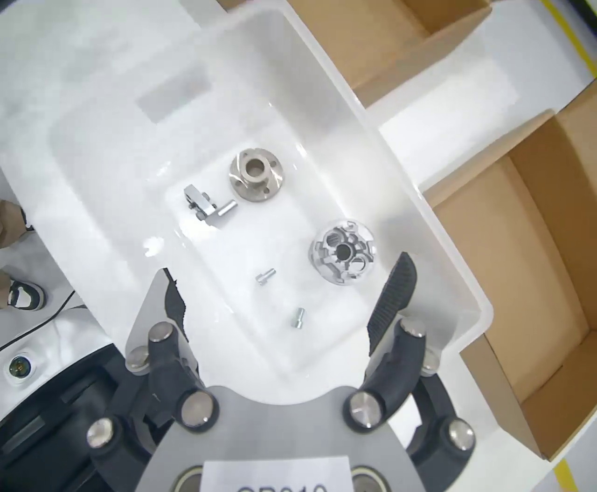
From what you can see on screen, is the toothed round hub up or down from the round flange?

down

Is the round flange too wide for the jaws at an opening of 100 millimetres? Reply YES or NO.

NO

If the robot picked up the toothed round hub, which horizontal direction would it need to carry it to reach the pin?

left

